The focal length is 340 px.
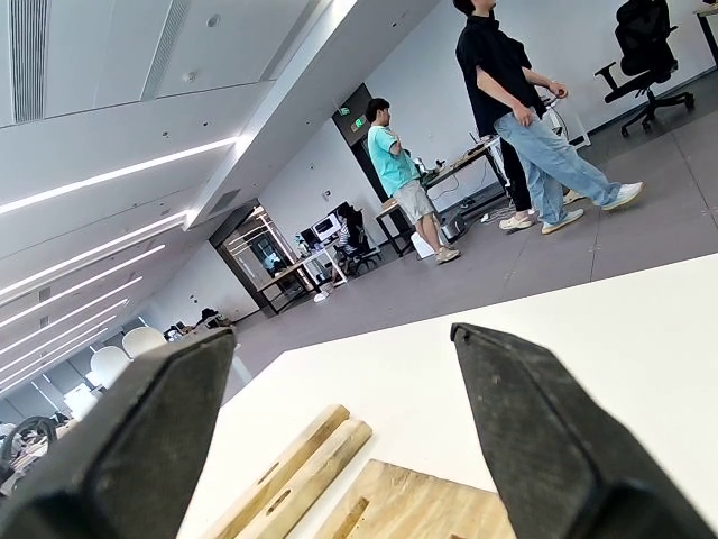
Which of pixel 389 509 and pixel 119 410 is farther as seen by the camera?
pixel 389 509

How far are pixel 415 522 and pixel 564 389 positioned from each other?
21.0 centimetres

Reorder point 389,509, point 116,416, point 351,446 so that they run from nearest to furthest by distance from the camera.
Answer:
1. point 116,416
2. point 389,509
3. point 351,446

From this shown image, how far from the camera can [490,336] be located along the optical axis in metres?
0.080

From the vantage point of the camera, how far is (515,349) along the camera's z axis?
2.82 inches

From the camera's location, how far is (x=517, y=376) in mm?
68

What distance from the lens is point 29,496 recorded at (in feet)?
0.153

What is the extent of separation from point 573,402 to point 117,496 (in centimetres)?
7.8

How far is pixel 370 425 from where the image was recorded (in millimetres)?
411

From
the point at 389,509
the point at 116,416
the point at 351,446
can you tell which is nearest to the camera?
the point at 116,416

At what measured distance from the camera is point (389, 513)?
243mm

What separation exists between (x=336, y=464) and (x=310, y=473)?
0.027m

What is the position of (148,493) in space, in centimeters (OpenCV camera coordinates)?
(-3.7, 3.5, 6.1)

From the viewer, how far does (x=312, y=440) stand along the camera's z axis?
1.308 ft

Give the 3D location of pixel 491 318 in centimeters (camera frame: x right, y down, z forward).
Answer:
(18.1, 2.8, 44.7)

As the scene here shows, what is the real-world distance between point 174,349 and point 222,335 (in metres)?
0.018

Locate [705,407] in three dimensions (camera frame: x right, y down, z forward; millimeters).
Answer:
(219, 68, 209)

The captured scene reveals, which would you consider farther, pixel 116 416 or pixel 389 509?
pixel 389 509

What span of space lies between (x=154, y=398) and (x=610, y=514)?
77mm

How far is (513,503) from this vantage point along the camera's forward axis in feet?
0.235

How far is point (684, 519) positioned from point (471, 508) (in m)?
0.198

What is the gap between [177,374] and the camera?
0.070 metres
